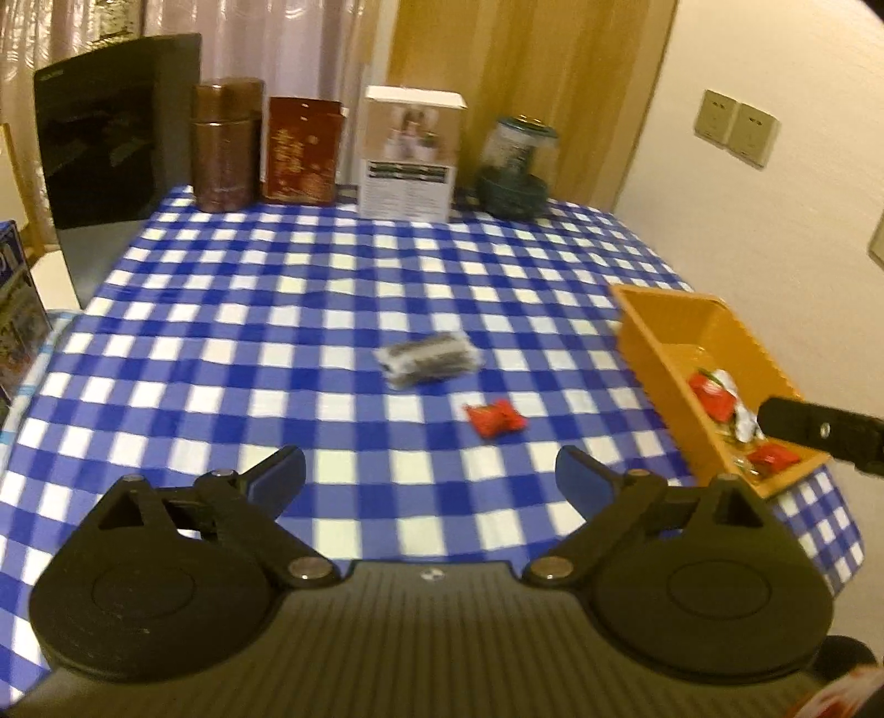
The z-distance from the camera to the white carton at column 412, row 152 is 522 mm.
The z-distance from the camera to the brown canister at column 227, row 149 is 484 mm.
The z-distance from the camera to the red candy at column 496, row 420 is 320 mm.
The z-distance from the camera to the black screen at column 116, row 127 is 535 mm.
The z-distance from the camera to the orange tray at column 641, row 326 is 366 mm.
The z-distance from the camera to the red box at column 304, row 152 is 528 mm.
